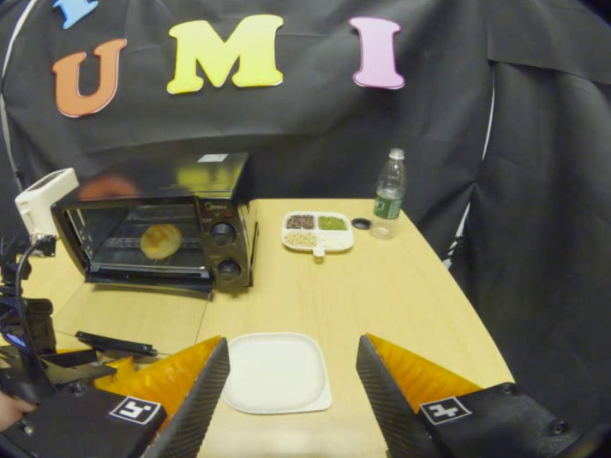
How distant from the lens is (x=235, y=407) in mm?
269

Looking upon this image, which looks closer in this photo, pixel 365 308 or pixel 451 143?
pixel 365 308

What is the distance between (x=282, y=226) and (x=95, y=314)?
0.474m

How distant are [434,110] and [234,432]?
104.8 cm

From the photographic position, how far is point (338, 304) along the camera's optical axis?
1.468 feet

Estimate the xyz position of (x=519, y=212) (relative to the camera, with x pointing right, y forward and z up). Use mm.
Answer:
(703, 686, 66)

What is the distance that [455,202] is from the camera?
0.946 meters

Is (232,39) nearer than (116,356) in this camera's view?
No

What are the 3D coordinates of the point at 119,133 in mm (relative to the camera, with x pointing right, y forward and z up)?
(-604, 692, 363)

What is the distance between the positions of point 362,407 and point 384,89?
35.28 inches

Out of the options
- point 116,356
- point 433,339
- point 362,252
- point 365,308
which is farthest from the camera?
point 362,252

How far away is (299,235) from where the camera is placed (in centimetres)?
59.7

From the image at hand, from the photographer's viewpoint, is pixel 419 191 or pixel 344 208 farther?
pixel 419 191

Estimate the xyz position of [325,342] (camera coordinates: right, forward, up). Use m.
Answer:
(0.031, 0.378, -0.194)

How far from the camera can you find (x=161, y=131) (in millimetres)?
724

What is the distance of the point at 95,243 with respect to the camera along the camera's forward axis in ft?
1.396

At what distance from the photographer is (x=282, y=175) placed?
847mm

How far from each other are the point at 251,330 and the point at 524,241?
0.850m

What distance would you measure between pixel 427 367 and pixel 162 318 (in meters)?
0.429

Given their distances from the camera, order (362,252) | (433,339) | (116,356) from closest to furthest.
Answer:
(116,356)
(433,339)
(362,252)

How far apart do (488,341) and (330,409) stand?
0.293 m

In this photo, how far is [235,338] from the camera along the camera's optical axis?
373 millimetres

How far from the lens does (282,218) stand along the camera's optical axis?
68.8cm
